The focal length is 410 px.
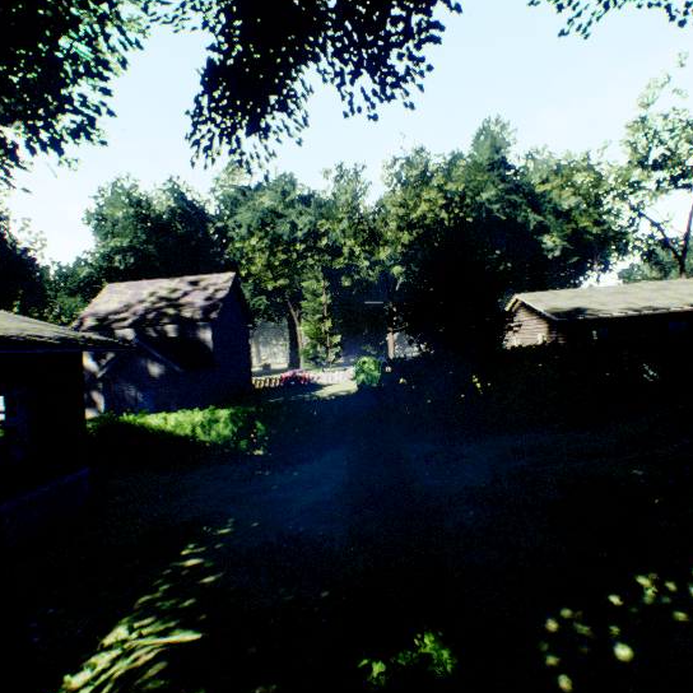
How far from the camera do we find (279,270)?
69070 millimetres

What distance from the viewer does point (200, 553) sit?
8597 millimetres

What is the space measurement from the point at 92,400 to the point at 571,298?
36061 mm

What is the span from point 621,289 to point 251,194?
56.8m

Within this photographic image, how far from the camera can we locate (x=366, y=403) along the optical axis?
14733 millimetres

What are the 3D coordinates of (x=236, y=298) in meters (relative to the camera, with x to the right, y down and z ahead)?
(-10.14, -4.52, 38.17)

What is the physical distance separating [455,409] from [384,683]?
15980 millimetres

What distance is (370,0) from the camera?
10098 mm

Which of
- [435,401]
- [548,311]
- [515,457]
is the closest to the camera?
[515,457]

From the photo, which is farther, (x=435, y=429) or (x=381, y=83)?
(x=435, y=429)

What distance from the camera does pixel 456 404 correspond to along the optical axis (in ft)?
53.3

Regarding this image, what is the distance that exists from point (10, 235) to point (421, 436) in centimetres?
8563

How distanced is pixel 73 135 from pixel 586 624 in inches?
498

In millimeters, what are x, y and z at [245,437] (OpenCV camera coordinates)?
(-3986, 3589, 16688)

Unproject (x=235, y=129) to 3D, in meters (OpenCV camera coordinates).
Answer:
(-2.92, -5.76, 10.59)

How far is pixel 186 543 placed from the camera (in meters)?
9.15

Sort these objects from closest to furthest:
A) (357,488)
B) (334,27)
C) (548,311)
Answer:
(357,488), (334,27), (548,311)

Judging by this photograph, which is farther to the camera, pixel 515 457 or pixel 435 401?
pixel 435 401

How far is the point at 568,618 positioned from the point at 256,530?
629 cm

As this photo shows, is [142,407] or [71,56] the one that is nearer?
[71,56]

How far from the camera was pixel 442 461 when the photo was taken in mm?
12968

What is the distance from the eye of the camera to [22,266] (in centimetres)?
7085

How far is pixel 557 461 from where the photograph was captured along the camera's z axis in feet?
38.2
